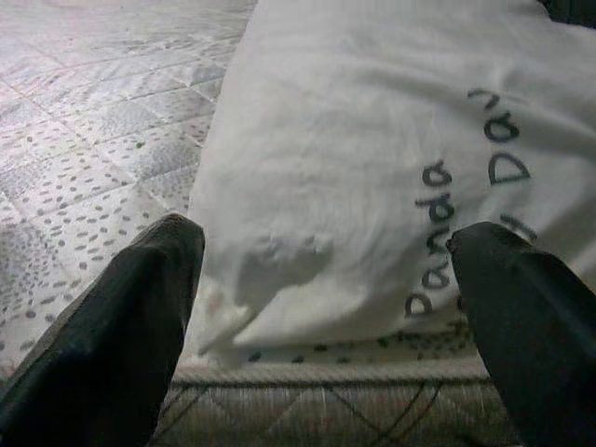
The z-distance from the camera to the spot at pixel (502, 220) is 7.9 inches.
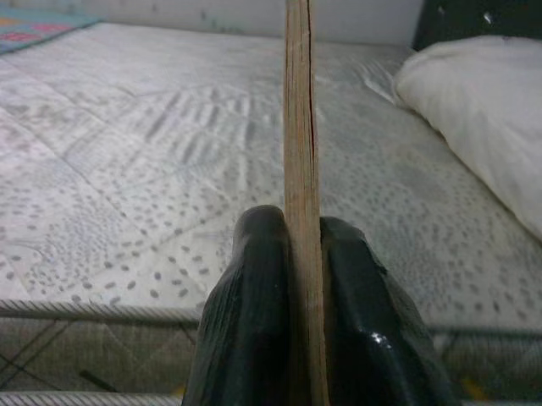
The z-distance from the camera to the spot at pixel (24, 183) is 15.0 inches.
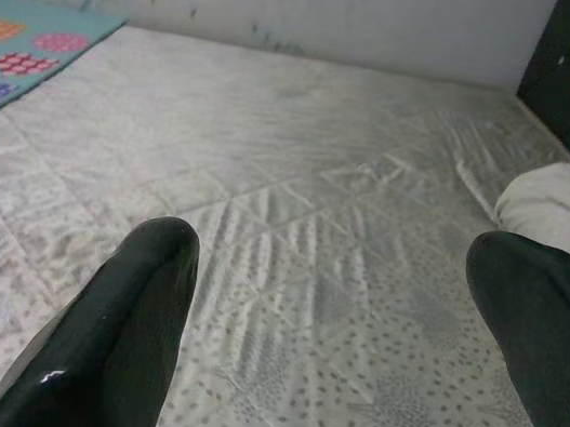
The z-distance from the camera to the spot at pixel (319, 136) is 36.6 inches.
